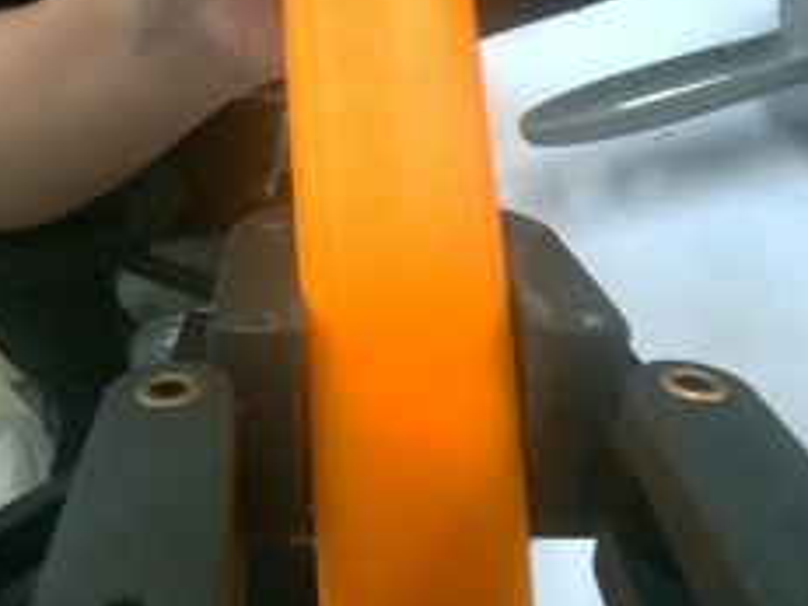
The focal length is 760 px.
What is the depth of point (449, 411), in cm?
8.1
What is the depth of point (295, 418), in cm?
7.9
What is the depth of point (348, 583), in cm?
8.1
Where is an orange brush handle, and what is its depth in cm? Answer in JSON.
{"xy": [410, 394], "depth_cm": 8.1}
